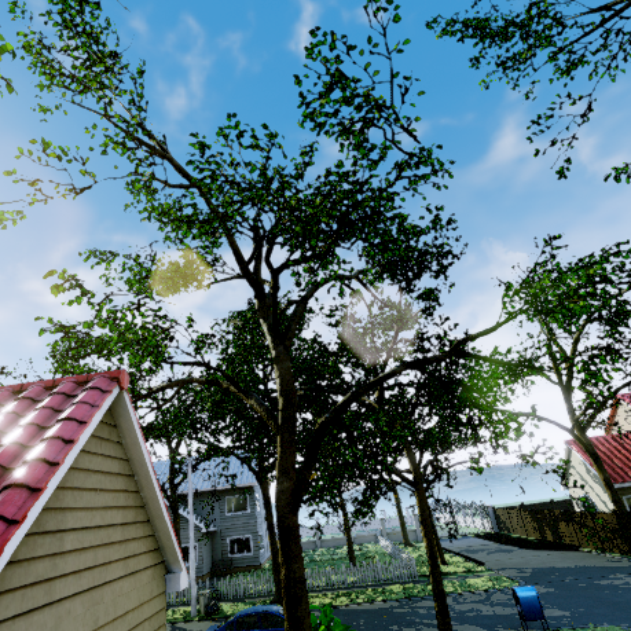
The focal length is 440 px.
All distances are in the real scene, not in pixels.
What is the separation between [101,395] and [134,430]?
123 cm

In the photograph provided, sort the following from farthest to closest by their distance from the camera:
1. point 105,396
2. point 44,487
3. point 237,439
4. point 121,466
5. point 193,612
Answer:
point 193,612
point 237,439
point 121,466
point 105,396
point 44,487

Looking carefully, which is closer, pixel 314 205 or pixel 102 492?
pixel 102 492

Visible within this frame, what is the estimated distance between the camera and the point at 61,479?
4.97 m

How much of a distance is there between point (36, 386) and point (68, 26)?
714cm

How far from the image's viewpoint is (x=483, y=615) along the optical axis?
18.3 metres

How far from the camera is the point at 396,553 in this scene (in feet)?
109

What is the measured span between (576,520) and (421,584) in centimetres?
1382

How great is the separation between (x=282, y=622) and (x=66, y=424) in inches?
566

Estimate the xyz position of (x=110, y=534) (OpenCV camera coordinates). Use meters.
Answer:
(-3.20, 3.36, 6.59)

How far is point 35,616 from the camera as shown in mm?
4661

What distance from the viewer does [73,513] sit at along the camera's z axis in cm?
565

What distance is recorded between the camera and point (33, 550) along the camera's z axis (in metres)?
4.75

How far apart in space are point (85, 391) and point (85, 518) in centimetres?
178

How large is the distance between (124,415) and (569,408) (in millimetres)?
33173

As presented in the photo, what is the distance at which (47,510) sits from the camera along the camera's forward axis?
510 cm

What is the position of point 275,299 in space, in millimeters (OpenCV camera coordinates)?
(-919, -374, 9324)

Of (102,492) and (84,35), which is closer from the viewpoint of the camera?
(102,492)

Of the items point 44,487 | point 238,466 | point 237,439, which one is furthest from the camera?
point 238,466

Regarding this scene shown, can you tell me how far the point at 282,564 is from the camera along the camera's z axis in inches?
304

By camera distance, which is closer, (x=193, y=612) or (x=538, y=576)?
(x=193, y=612)

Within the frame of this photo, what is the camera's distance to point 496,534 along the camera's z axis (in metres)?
44.9

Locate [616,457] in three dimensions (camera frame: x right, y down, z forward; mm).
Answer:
(21798, 10311, 35784)
